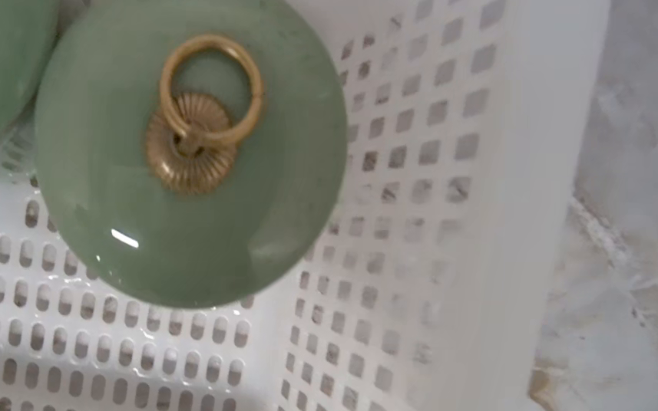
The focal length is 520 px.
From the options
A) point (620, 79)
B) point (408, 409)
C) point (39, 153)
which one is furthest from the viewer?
point (620, 79)

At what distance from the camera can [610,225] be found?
264 millimetres

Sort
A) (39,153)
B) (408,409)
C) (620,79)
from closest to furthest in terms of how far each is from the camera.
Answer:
(39,153) < (408,409) < (620,79)

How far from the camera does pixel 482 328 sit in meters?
0.133

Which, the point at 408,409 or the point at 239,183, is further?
the point at 408,409

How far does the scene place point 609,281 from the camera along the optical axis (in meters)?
0.263

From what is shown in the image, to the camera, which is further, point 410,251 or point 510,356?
point 410,251

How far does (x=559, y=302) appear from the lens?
10.09 inches

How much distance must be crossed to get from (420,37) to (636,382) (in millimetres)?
187

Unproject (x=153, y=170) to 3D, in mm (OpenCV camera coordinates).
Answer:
(-40, -8, 115)

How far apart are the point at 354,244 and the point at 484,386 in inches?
2.55

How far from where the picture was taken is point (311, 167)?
0.428 feet

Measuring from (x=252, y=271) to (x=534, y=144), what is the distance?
0.228ft

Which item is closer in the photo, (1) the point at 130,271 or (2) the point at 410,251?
(1) the point at 130,271

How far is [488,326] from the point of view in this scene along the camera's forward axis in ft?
0.437

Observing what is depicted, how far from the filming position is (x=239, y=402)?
211mm

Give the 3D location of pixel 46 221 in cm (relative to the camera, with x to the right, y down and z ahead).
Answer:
(-11.5, 0.5, 19.3)

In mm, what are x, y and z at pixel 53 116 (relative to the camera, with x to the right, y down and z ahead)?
(-64, -20, 113)

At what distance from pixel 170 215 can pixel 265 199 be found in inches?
0.91

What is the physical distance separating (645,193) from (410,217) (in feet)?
0.505

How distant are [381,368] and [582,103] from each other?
7.8 cm

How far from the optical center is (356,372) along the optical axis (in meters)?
0.170

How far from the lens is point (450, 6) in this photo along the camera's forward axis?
6.54 inches
